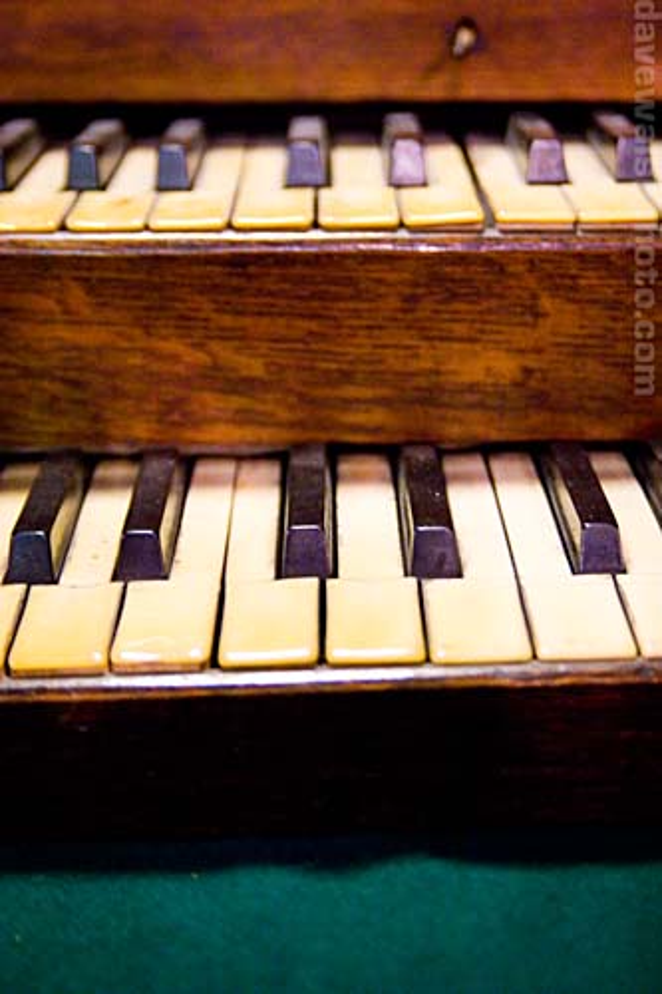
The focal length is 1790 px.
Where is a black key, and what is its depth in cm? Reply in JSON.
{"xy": [426, 515], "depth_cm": 42.3}
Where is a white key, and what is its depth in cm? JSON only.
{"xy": [80, 587], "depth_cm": 41.1}
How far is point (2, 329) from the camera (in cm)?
44.3
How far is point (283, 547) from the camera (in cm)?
42.5
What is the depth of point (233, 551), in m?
0.426
